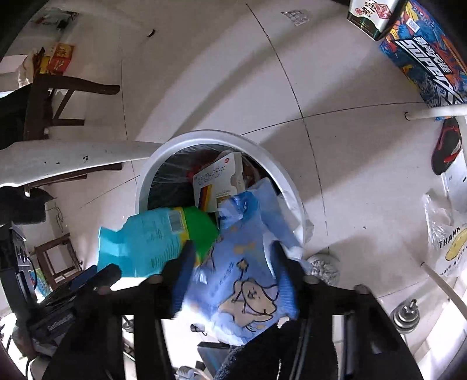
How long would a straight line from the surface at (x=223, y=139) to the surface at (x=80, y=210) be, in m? 1.216 meters
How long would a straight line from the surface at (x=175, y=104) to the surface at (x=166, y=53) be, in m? 0.241 meters
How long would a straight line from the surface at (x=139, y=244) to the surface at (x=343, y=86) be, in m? 0.551 meters
